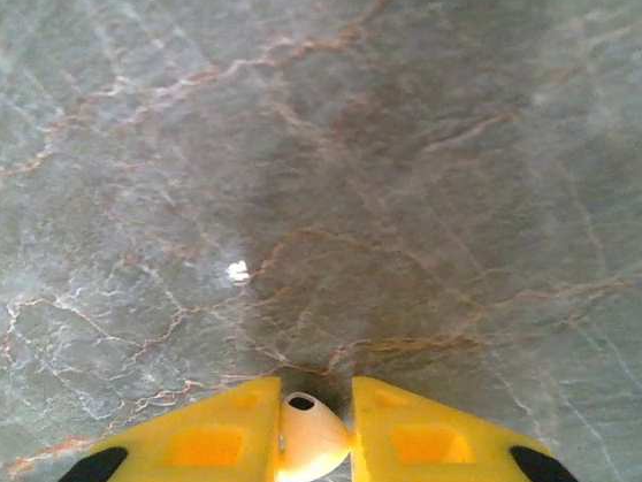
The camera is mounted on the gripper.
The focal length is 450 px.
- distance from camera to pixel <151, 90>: 7cm
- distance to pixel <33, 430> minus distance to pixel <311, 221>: 6cm
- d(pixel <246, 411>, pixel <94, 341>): 5cm
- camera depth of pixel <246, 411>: 8cm
